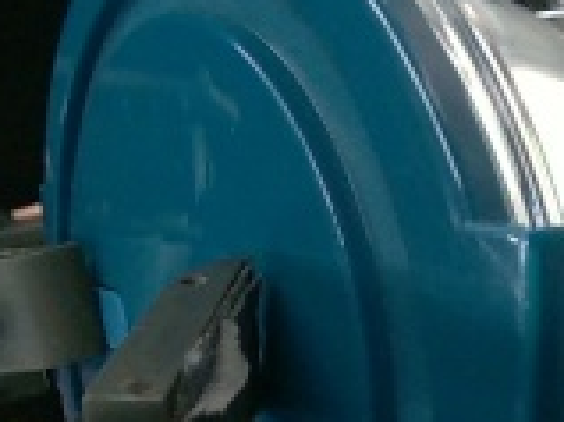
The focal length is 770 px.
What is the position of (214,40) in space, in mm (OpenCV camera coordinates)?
(-9, -23, 109)

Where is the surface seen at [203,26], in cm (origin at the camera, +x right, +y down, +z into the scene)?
(-1.0, -2.6, 11.3)

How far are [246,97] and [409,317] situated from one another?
0.04 meters

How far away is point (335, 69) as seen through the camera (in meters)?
0.09

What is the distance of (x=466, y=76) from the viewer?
0.08 meters

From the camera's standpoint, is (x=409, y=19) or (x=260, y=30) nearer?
(x=409, y=19)

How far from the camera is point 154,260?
156mm

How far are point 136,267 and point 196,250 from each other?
1.61 inches

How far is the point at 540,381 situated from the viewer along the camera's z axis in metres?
0.06

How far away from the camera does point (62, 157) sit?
0.20 metres

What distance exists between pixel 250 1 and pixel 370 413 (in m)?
0.05

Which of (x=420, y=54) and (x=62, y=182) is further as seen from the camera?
(x=62, y=182)

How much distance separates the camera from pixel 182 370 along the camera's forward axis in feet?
0.24

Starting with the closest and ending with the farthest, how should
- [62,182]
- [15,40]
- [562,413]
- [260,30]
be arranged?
1. [562,413]
2. [260,30]
3. [62,182]
4. [15,40]

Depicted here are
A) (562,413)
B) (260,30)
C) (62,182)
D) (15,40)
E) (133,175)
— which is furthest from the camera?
(15,40)

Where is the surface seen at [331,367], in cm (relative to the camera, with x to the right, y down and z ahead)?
(0.6, 1.8, 8.7)

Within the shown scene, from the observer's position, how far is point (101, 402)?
69 mm

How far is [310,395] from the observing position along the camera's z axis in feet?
0.30

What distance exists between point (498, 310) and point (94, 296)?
0.13 meters

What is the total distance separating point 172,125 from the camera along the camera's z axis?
0.442 ft

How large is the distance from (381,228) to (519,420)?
0.081 ft

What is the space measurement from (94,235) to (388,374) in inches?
4.77

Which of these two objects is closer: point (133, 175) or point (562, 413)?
point (562, 413)
